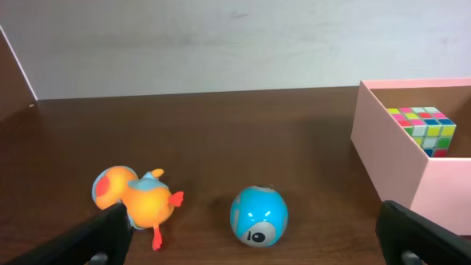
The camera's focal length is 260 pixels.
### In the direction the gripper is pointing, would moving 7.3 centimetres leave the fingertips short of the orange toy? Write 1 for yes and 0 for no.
1

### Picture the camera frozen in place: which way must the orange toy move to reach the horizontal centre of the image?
right

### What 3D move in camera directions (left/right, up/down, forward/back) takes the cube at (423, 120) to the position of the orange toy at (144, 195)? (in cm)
34.9 centimetres left, then 8.0 centimetres down, then 8.3 centimetres back

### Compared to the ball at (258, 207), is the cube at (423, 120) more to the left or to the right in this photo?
right

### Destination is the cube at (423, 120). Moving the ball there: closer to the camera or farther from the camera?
farther

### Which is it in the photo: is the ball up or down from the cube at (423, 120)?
down

